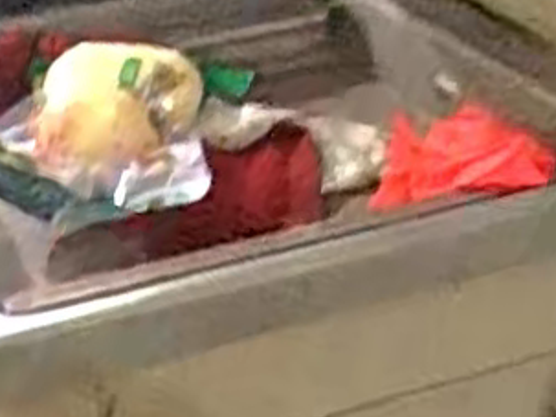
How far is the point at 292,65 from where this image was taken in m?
1.179

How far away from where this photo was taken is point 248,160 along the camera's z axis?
0.968 meters

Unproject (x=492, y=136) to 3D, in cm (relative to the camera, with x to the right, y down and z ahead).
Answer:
(14.7, -5.0, 84.9)

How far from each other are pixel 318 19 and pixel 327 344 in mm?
544

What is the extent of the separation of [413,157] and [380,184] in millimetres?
45

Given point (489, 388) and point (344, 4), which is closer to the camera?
point (489, 388)

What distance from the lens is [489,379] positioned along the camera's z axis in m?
0.788

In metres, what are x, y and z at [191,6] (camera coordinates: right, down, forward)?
(-0.080, -0.189, 1.098)

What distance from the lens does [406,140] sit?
0.944m

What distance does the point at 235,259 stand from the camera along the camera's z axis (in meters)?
0.697

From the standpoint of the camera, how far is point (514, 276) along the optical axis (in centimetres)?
73.5

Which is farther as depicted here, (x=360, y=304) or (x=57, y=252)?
(x=57, y=252)

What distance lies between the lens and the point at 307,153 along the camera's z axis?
37.34 inches

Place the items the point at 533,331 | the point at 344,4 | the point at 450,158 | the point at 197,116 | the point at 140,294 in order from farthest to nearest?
1. the point at 344,4
2. the point at 197,116
3. the point at 450,158
4. the point at 533,331
5. the point at 140,294

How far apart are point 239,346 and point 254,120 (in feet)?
0.991

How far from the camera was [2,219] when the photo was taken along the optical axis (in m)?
0.894

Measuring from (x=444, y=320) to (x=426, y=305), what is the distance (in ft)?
0.070

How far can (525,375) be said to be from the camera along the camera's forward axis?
806 millimetres

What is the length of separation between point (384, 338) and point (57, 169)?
0.298 meters

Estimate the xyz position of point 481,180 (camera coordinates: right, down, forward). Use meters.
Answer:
(0.130, -0.019, 0.797)

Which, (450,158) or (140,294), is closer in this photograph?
(140,294)

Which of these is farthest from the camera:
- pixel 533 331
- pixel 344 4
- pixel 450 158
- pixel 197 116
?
pixel 344 4

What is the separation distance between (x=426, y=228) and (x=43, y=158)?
31.0 cm
